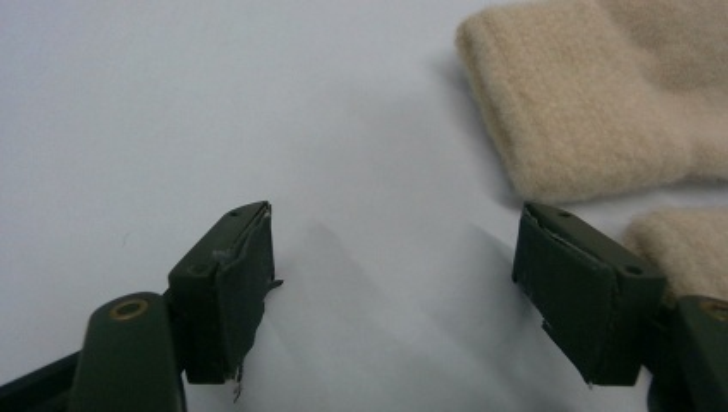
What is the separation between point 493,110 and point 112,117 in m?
0.14

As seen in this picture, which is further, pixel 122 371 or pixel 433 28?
pixel 433 28

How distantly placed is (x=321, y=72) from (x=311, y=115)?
0.074 feet

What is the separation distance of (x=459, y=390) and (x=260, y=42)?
0.488 ft

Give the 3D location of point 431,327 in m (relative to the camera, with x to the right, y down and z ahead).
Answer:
(0.019, 0.033, 0.102)

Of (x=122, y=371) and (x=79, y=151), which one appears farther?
(x=79, y=151)

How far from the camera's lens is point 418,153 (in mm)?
129

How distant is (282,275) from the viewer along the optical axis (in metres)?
0.11

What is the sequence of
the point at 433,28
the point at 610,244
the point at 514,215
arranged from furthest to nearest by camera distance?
the point at 433,28 > the point at 514,215 > the point at 610,244

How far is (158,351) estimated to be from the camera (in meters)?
0.05

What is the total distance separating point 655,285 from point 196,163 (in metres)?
0.13

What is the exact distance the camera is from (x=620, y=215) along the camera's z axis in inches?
4.64

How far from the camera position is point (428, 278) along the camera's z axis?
0.354 ft

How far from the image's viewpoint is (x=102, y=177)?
0.407 ft

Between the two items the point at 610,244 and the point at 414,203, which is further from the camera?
the point at 414,203

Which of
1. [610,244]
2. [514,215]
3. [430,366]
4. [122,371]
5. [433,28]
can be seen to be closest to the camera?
[122,371]

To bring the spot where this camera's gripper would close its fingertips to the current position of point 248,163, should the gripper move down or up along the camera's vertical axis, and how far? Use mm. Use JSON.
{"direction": "up", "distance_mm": 21}

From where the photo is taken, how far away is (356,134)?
133mm

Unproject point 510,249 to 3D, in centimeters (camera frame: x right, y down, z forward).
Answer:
(4.5, 1.3, 11.3)

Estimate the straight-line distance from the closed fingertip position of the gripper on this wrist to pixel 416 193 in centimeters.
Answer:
1.6

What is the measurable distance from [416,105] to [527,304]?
7.9 cm

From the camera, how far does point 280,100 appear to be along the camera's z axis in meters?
0.14

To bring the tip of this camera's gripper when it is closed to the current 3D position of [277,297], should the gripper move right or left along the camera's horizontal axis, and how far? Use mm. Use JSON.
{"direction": "left", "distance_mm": 33}

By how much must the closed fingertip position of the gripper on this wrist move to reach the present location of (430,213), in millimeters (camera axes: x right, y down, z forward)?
(12, -4, 6)

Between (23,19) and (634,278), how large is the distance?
0.24 m

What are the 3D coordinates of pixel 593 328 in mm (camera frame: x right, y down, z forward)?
(42, 22, 68)

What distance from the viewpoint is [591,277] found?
0.221 feet
